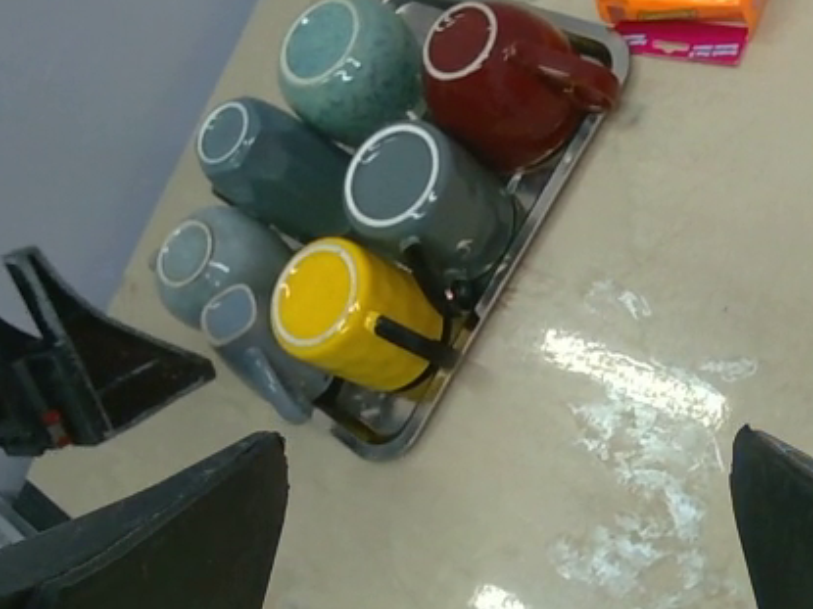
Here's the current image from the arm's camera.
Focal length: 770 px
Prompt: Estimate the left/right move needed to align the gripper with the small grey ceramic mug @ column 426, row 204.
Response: Probably 5.2 cm to the left.

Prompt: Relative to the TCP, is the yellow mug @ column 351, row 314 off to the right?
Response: no

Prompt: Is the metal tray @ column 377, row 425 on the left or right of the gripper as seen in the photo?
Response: My answer: left.

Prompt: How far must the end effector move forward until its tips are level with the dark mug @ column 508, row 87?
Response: Something like 36.8 cm.

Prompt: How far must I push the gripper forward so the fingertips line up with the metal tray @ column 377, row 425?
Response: I'd say 23.3 cm.

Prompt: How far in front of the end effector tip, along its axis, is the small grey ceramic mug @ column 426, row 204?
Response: I'd say 29.1 cm.

